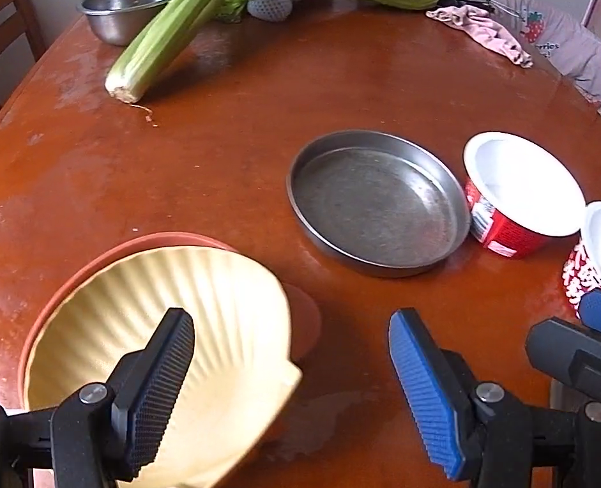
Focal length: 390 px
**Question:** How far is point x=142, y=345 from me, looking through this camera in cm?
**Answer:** 20.9cm

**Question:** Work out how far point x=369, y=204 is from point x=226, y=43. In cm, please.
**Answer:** 30.7cm

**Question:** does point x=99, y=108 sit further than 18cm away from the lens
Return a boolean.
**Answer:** True

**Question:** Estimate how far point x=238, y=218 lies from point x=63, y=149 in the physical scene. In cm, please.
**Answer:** 19.1cm

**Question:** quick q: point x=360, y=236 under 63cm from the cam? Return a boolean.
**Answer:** True

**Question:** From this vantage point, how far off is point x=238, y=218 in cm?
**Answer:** 27.9cm

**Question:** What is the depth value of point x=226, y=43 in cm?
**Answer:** 44.7cm

